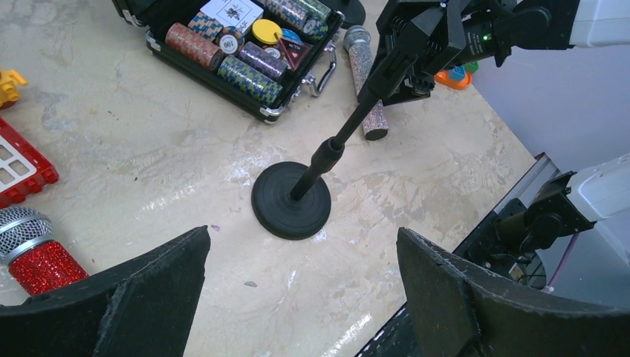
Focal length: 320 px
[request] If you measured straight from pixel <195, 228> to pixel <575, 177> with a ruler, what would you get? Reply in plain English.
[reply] Close to 508 millimeters.
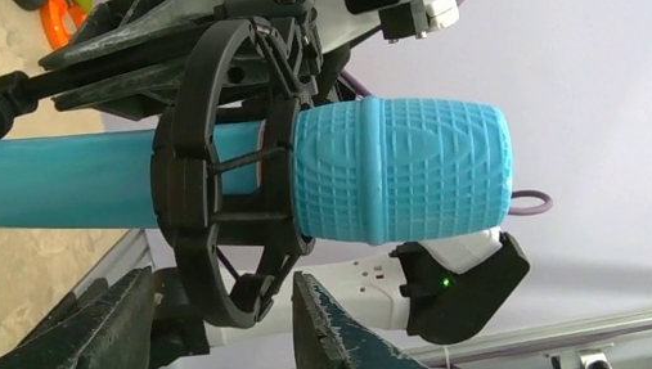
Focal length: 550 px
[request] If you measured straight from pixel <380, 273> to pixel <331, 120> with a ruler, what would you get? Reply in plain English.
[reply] Close to 388 millimeters.
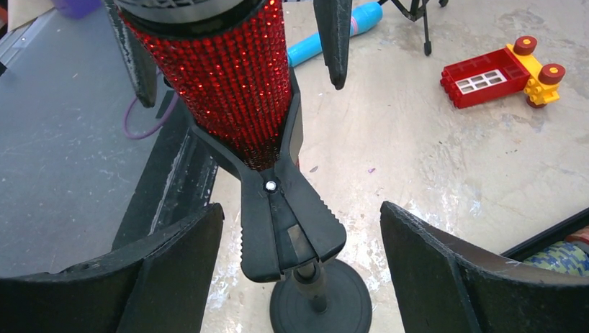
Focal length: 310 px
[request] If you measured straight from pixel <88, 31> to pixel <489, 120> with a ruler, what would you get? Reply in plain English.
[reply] Close to 814 millimeters.
